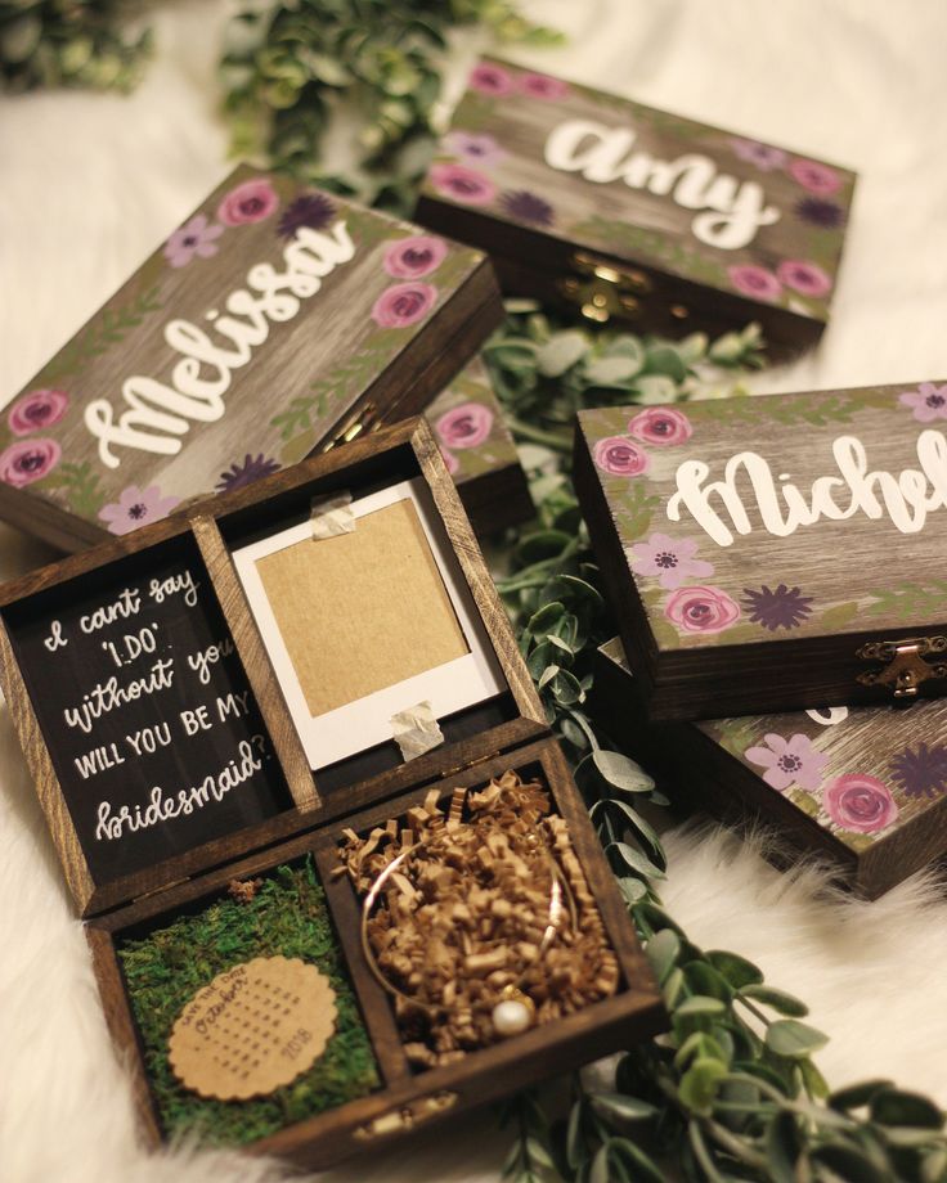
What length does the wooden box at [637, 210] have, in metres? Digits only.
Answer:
0.192
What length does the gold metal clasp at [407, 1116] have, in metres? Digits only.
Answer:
0.036
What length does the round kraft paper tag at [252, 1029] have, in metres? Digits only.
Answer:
0.060
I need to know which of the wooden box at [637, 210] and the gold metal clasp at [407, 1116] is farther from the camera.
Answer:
wooden box
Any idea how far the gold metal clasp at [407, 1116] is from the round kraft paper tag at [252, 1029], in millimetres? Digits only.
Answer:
62
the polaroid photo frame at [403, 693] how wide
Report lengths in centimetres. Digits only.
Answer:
8.6
